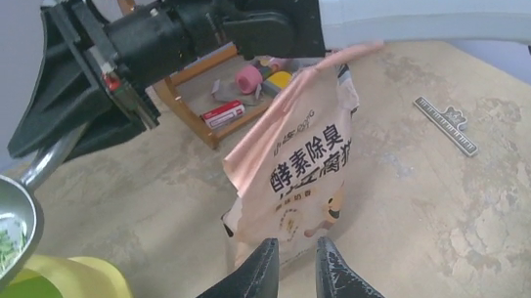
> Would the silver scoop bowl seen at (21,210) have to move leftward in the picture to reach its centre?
No
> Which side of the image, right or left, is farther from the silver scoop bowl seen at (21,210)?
Right
